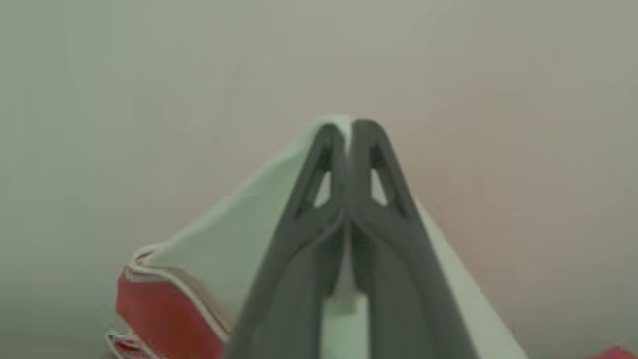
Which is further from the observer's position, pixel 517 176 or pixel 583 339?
pixel 583 339

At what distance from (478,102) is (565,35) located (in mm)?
88

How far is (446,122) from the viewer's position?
1.393 feet

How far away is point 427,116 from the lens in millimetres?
420

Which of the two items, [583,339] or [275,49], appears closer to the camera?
[275,49]

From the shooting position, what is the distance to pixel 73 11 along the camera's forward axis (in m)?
0.354

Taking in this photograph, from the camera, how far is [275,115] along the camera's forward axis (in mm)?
405

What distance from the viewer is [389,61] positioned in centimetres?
39.7

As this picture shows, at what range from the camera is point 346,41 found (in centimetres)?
38.6

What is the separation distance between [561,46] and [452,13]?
99 millimetres

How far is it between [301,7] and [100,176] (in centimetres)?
19.9

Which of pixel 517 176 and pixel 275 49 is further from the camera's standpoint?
pixel 517 176

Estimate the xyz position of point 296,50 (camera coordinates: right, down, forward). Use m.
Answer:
(-0.017, -0.096, 0.384)

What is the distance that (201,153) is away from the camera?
1.348 ft

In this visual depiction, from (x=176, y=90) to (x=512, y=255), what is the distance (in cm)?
33.2

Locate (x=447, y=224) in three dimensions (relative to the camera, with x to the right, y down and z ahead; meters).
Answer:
(0.114, 0.039, 0.468)

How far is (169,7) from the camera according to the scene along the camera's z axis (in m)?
0.360
